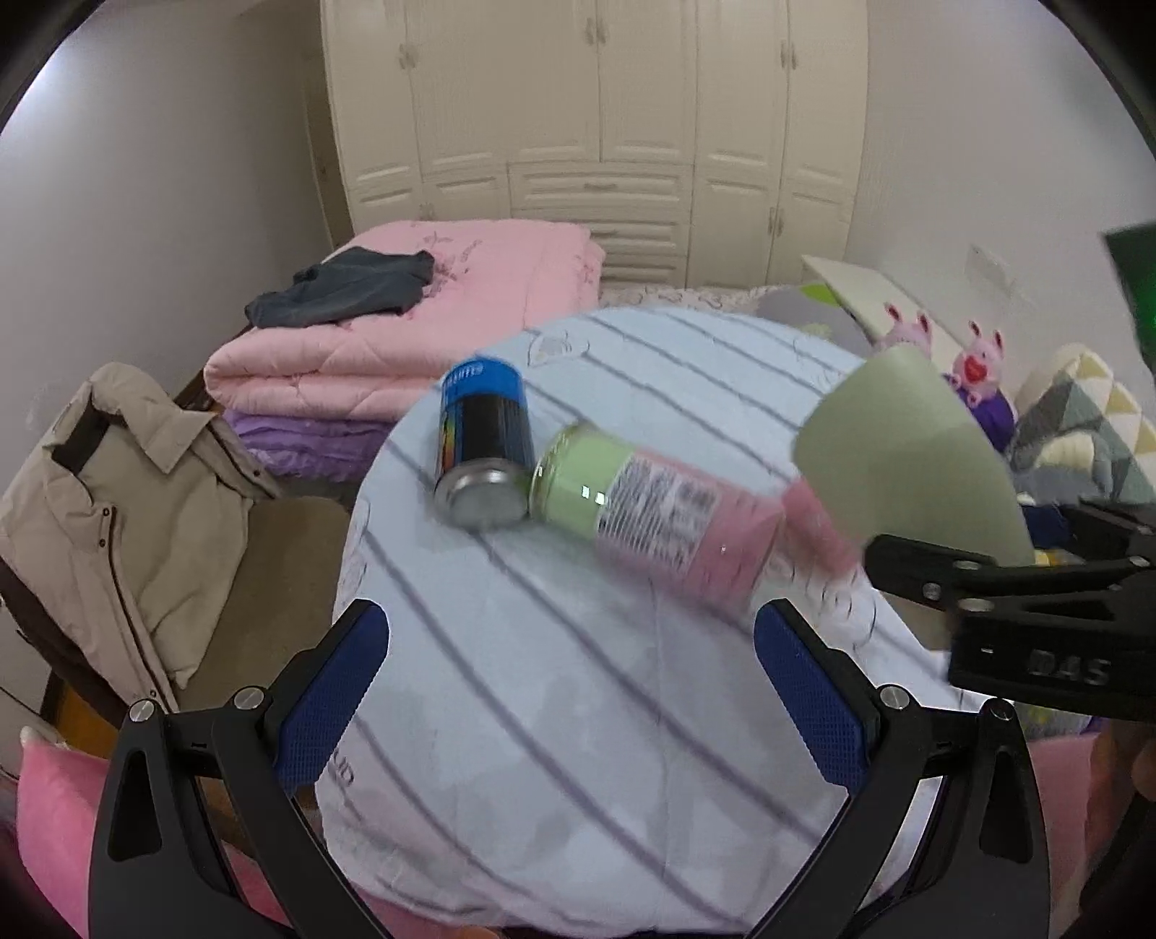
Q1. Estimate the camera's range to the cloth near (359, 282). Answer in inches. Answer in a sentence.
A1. In this image, the depth of the cloth near (359, 282) is roughly 34.1 inches.

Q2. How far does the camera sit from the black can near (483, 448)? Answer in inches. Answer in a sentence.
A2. Looking through the camera, the black can near (483, 448) is about 9.7 inches away.

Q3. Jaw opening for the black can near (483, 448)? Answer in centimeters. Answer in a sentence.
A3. The black can near (483, 448) is roughly 5.6 centimeters across.

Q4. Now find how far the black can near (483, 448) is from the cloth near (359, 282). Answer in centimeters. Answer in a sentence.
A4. The cloth near (359, 282) and the black can near (483, 448) are 86.5 centimeters apart.

